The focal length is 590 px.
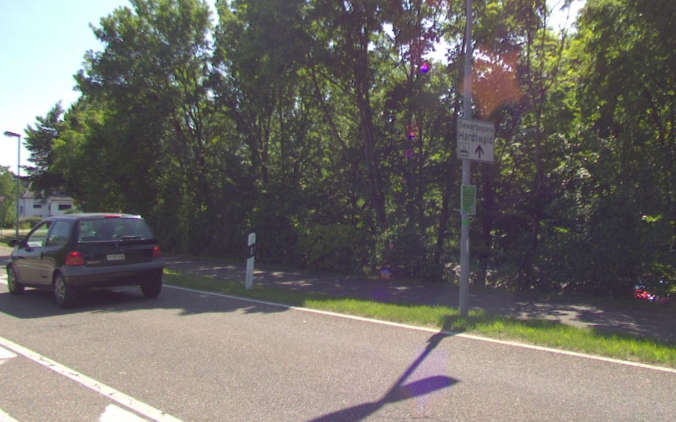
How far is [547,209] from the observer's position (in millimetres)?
14720

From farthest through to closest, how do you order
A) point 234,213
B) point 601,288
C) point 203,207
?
point 203,207 > point 234,213 > point 601,288

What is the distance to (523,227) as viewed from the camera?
13921mm

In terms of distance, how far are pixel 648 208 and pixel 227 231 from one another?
16007 mm

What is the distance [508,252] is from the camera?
51.8 feet

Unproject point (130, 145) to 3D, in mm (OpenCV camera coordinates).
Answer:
(-7920, -2448, 23634)

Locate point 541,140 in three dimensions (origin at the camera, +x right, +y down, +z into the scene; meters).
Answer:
(5.09, -1.72, 14.47)

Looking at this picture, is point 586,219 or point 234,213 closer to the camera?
point 586,219

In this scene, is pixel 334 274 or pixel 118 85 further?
pixel 118 85

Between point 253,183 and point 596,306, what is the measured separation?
1631 centimetres

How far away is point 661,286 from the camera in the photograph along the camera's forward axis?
37.6ft

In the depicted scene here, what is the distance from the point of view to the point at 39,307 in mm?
9451

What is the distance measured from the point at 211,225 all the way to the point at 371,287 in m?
13.5

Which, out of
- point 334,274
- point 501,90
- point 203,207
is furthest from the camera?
point 203,207

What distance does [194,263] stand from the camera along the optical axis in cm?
942

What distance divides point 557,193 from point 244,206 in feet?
42.0

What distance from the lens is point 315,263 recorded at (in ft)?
60.3

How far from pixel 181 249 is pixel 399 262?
798cm

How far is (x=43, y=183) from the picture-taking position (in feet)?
153

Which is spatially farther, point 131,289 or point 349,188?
point 349,188

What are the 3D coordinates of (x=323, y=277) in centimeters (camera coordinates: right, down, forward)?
(-40, 184, 1718)

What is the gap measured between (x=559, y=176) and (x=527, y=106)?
2.51 m

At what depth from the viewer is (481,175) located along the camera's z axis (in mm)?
15581
